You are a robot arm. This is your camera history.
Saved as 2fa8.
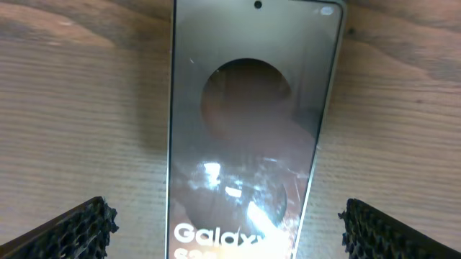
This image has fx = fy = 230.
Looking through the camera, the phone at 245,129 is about 120 millimetres away.
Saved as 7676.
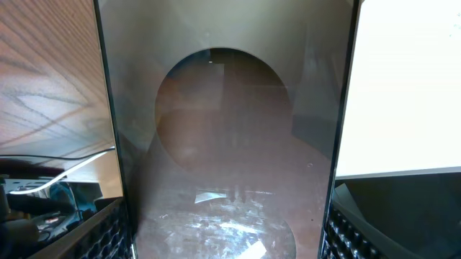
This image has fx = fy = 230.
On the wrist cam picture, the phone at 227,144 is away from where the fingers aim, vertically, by 32 millimetres up.
